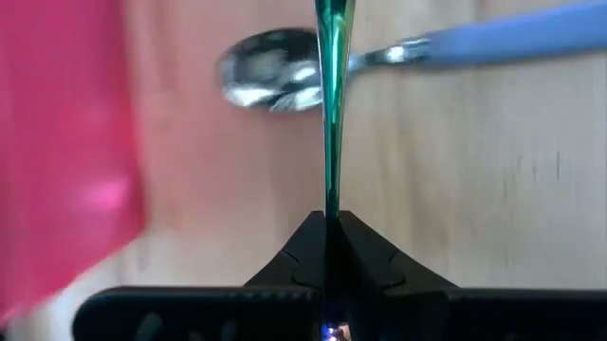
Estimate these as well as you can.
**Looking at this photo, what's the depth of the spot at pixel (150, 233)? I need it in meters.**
0.162 meters

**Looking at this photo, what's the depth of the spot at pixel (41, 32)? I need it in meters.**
0.104 meters

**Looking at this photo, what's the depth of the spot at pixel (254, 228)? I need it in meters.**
0.148 meters

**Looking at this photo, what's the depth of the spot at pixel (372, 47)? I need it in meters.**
0.128 meters

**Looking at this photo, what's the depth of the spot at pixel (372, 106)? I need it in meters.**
0.130 meters

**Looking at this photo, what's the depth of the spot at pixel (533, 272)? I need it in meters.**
0.121 meters

